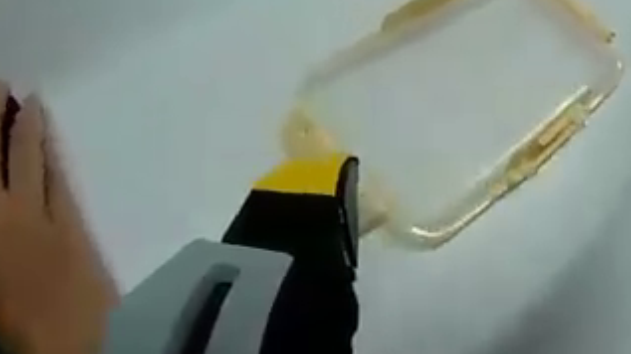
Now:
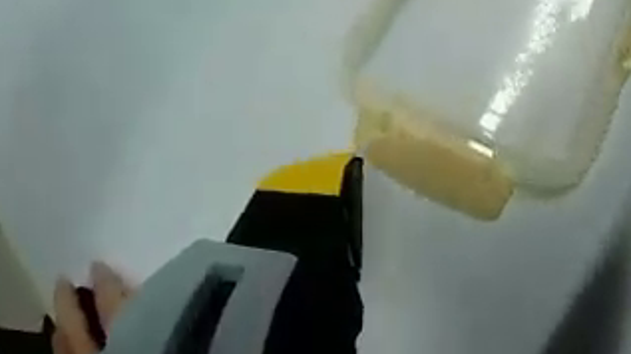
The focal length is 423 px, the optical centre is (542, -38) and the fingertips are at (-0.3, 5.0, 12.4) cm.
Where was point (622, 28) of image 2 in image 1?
[529, 151]
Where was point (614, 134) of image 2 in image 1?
[479, 227]
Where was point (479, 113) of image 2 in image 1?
[385, 160]
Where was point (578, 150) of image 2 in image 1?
[442, 223]
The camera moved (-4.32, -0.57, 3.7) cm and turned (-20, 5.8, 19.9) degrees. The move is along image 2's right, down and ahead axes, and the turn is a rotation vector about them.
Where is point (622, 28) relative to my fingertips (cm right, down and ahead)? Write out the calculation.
In image 1: (529, 151)
Lens distortion: large, but it mostly cancels out here
Corrected for the turn = (529, 151) rotated by (20, -5.8, -19.9) degrees = (525, -4)
Parallax in x = 525 - 622 = -97 px
Pixels from centre = 525 - 542 = -17 px
Depth = (focal length · move right - pixels from centre · move ahead) / parallax = (423 · (-4.32) - (-17) · 3.7) / (-97) = (-1827.36 - (-62.9)) / (-97) = -1764.46 / (-97) = 18.2 cm
Right of the camera = (x - centre x) · depth / focal length = (622 - 542) · 18.2 / 423 = 3.4 cm
Down from the camera = (y - centre y) · depth / focal length = (28 - (-38)) · 18.2 / 423 = 2.8 cm
From the fingertips = (right, down, depth) - fingertips = (3.4, 2.8, 18.2) - (-0.3, 5.0, 12.4) = (3.7, -2.2, 5.8) cm
Would closing now pinch that exact spot? no
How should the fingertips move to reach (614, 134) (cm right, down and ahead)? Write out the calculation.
In image 1: (479, 227)
Lens distortion: large, but it mostly cancels out here
Corrected for the turn = (479, 227) rotated by (20, -5.8, -19.9) degrees = (506, 68)
Parallax in x = 506 - 614 = -108 px
Pixels from centre = 506 - 542 = -36 px
Depth = (focal length · move right - pixels from centre · move ahead) / parallax = (423 · (-4.32) - (-36) · 3.7) / (-108) = (-1827.36 - (-133.2)) / (-108) = -1694.16 / (-108) = 15.7 cm
Right of the camera ≈ 2.9 cm
Down from the camera ≈ 6.9 cm
From the fingertips = (right, down, depth) - fingertips = (2.9, 6.9, 15.7) - (-0.3, 5.0, 12.4) = (3.2, 1.9, 3.3) cm
Would closing now pinch that exact spot? no
